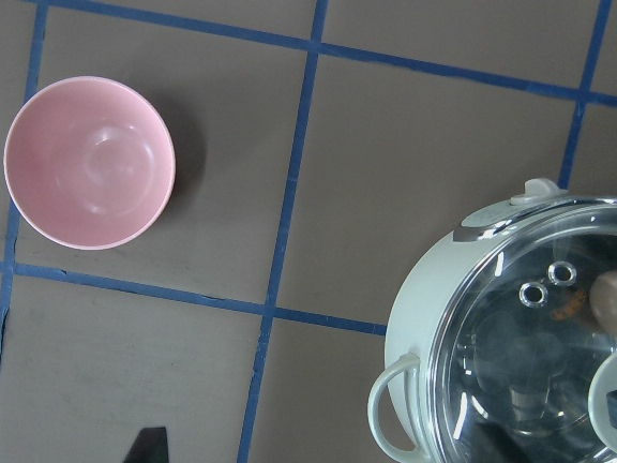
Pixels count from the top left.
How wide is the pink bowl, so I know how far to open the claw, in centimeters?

Approximately 13.4 cm.

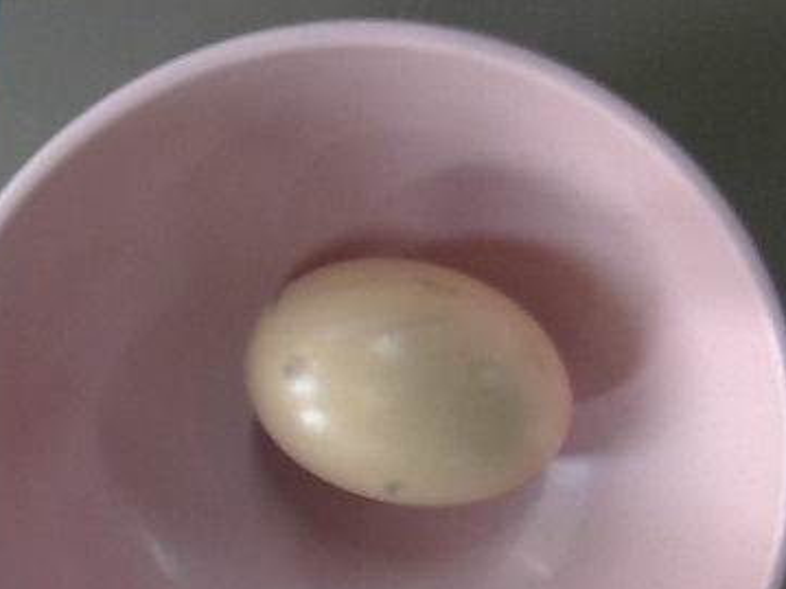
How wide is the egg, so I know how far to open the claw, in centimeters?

Approximately 5.7 cm.

